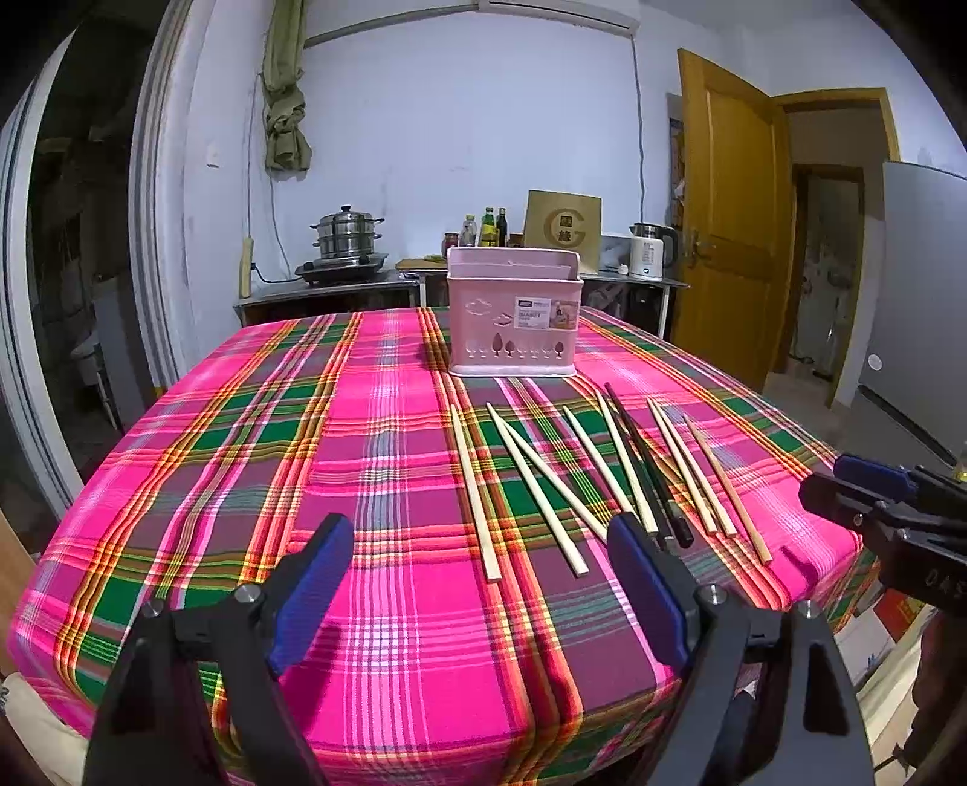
(1) in the image, relative to the steel pot located at (347, 222), is the pale chopstick located at (572, 555) left or right?
1. right
2. left
Solution: 1
(2) To place the pink utensil basket located at (515, 301) at the pale chopstick located at (572, 555), would a person move it down or up in the picture?
1. up
2. down
Solution: 2
(3) Which direction, right or left, gets the steel pot located at (347, 222) over to the pink utensil basket located at (515, 301)?
1. right
2. left
Solution: 1
(4) So to get the pale chopstick located at (572, 555) to the pink utensil basket located at (515, 301), are we moving it closer to the camera or farther from the camera?
1. closer
2. farther
Solution: 2
(5) For the pink utensil basket located at (515, 301) to reach the steel pot located at (347, 222), which depth direction relative to the camera is needed: farther or closer?
1. farther
2. closer
Solution: 1
(6) Does the pink utensil basket located at (515, 301) span less than 200 mm in width?
1. Yes
2. No
Solution: 1
(7) Hey, in this wrist-cam shot, is the steel pot located at (347, 222) down or up from the pale chopstick located at (572, 555)?
1. down
2. up
Solution: 2
